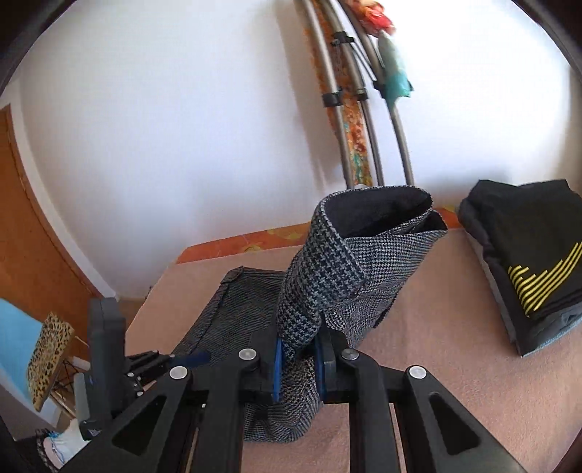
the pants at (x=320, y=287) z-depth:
80 millimetres
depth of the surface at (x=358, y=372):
64 millimetres
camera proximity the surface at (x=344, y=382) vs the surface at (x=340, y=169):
The surface at (x=344, y=382)
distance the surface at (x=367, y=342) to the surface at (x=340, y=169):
319 millimetres
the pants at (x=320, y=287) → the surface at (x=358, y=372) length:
34 millimetres
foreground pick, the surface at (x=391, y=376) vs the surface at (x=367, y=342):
The surface at (x=391, y=376)
